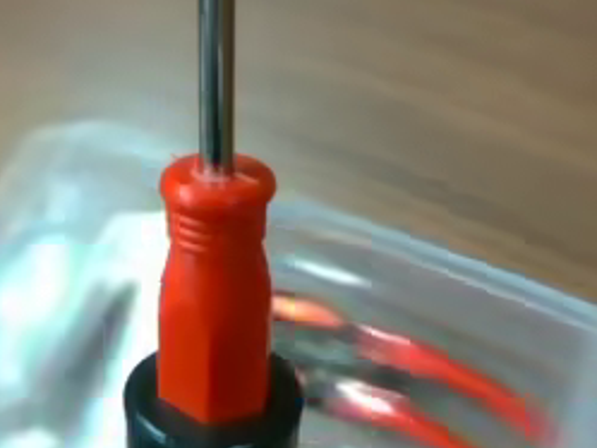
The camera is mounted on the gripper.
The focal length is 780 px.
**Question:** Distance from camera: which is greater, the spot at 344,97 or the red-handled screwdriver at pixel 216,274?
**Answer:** The spot at 344,97

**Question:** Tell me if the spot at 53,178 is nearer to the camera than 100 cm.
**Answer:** Yes

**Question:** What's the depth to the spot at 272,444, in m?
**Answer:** 0.072 m

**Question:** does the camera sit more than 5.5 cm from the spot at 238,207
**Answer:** Yes

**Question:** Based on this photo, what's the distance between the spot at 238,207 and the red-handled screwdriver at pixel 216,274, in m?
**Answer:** 0.006 m

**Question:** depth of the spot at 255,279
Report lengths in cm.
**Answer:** 7.2 cm

